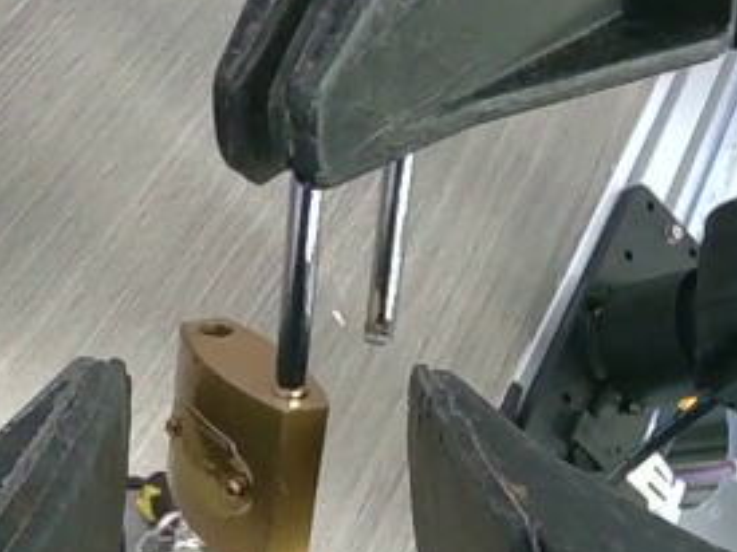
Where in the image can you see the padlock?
(250, 462)
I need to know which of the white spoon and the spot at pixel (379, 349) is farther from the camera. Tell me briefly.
I can't tell, because I don't see any white spoon.
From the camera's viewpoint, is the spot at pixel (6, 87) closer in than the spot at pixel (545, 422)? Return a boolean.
true
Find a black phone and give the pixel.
I can't see the black phone here.
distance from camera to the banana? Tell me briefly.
I can't spot any banana.
